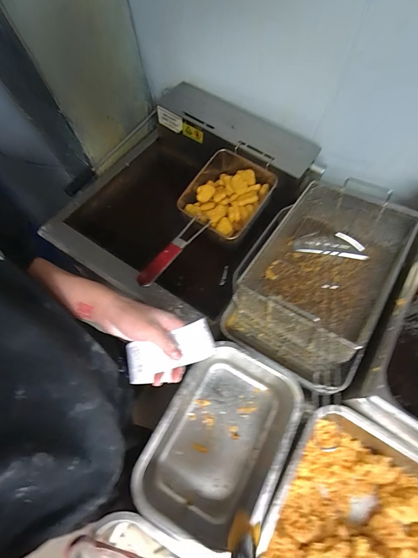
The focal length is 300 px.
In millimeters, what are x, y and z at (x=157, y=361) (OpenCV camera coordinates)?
(-76, 122, 440)

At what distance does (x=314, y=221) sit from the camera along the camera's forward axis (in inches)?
31.43

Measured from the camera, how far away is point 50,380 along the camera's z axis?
1.044 ft

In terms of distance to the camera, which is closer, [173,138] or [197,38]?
[197,38]

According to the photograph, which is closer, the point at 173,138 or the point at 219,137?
the point at 219,137

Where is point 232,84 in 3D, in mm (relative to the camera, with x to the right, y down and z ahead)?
(64, -545, 831)

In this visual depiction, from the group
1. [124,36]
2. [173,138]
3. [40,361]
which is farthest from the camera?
[173,138]

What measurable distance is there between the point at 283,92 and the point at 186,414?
2.553 ft

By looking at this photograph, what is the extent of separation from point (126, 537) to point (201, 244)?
0.754 meters

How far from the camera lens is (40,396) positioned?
1.013 ft

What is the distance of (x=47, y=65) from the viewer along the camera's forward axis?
63.6 centimetres

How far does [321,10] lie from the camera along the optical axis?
0.416 metres

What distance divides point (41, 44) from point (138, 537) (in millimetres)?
968

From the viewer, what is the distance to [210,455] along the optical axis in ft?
1.958

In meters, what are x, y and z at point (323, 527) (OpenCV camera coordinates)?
(0.207, 0.450, 0.540)

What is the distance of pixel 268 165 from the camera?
2.539 feet

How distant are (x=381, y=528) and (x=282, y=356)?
0.341 m

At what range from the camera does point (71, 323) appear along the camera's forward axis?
0.391 m

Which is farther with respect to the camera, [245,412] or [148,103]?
[148,103]

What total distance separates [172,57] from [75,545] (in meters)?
1.169

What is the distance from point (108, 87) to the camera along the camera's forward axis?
806mm

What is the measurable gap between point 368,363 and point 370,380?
0.032 metres

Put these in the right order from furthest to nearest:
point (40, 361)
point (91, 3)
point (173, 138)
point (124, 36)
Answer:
point (173, 138), point (124, 36), point (91, 3), point (40, 361)
